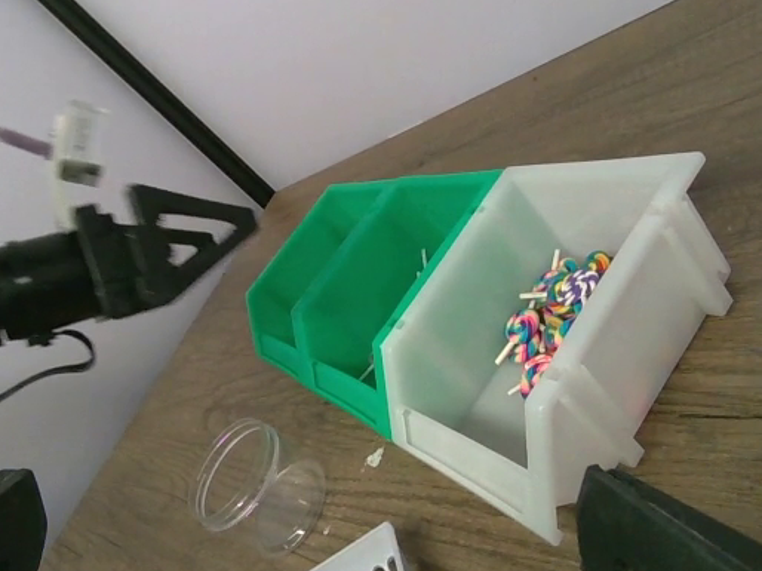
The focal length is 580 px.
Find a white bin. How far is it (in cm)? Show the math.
Pixel: (650, 285)
Opposite edges: (459, 482), (670, 154)
Size in pixels = √((670 - 459)² + (482 - 154)²) = 390 px
True size ≈ 18.9 cm
Depth = focal length × true size / size in pixels = 580 × 18.9 / 390 = 28.1 cm
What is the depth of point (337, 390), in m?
0.422
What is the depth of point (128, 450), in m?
0.746
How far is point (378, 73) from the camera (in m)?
0.737
